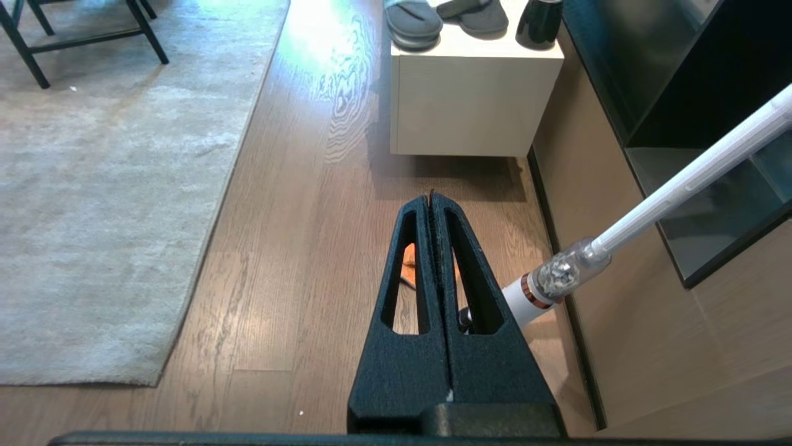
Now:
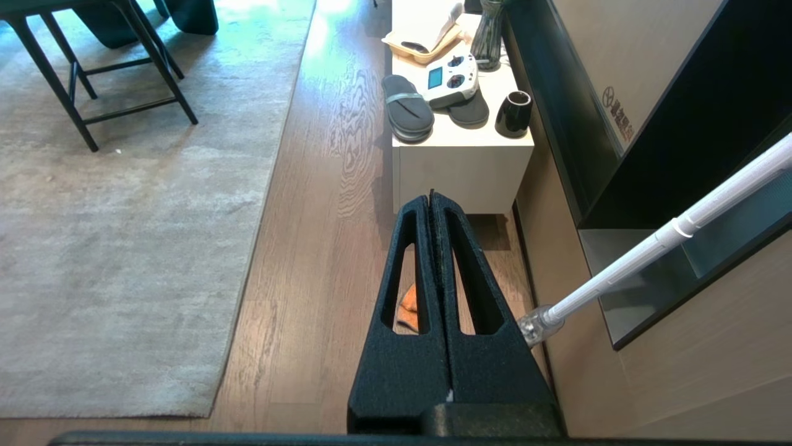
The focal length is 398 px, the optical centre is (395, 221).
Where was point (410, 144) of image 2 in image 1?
[413, 52]
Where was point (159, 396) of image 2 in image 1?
[95, 359]
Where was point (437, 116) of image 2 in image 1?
[445, 25]
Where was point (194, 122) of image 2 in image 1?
[164, 62]
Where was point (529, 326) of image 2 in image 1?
[565, 265]
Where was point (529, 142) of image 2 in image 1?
[558, 55]
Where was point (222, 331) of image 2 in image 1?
[180, 285]
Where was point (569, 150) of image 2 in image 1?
[610, 56]
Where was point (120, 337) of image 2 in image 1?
[54, 290]
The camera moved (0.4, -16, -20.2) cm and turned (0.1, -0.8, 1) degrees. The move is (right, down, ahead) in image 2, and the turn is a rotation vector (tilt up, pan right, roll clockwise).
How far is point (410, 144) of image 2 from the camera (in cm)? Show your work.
Same point in image 1: (413, 52)
Lens distortion: small
Corrected for the turn = (413, 52) rotated by (-0.1, 0.8, -1) degrees = (416, 52)
Shift in y = 52 − 144 = -92 px
Pixels from centre = 52 − 221 = -169 px
Depth = (focal length × move down − pixels from centre × move ahead) / shift = (398 × (-16) − (-169) × (-20.2)) / (-92) = (-6368 − 3413.8) / (-92) = -9781.8 / (-92) = 106.3 cm
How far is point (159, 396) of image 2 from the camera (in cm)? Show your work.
Same point in image 1: (95, 359)
Lens distortion: small
Corrected for the turn = (95, 359) rotated by (-0.1, 0.8, -1) degrees = (106, 363)
Shift in x = 106 − 159 = -53 px
Pixels from centre = 106 − 395 = -289 px
Depth = (focal length × move right − pixels from centre × move ahead) / shift = (398 × 0.4 − (-289) × (-20.2)) / (-53) = (159.2 − 5837.8) / (-53) = -5678.6 / (-53) = 107.1 cm
